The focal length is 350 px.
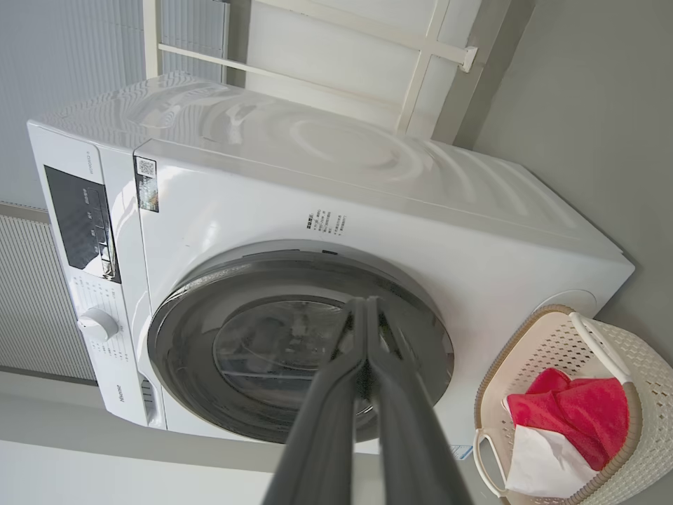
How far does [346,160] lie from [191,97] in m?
0.330

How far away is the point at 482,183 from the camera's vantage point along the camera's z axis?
650 millimetres

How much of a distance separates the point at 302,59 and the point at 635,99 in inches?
41.46

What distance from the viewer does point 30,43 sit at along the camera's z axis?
1216mm

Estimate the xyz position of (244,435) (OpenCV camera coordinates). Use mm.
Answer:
(-177, 346, 630)

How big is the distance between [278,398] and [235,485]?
56.66 inches

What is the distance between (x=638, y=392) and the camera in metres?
0.323

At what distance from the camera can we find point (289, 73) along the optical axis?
1322 mm

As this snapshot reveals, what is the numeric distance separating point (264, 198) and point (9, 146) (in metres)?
1.473

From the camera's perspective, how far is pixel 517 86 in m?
1.010

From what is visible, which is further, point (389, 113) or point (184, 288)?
point (389, 113)

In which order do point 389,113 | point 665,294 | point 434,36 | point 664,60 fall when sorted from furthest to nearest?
point 389,113 → point 434,36 → point 664,60 → point 665,294

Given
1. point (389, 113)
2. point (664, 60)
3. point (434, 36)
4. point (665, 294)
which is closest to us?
point (665, 294)

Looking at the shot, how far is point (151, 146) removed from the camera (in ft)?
1.472

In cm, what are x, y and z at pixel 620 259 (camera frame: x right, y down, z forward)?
(42.9, 0.9, 49.0)

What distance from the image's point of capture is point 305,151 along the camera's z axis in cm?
56.0

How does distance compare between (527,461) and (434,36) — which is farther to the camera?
(434,36)

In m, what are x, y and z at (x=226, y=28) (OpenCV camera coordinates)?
(-0.372, -0.755, 1.226)

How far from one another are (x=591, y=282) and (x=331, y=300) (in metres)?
0.389

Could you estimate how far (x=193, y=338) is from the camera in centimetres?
51.9

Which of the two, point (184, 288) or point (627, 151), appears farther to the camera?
point (627, 151)

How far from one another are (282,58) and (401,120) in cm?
48.6

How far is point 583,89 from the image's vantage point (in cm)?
72.8
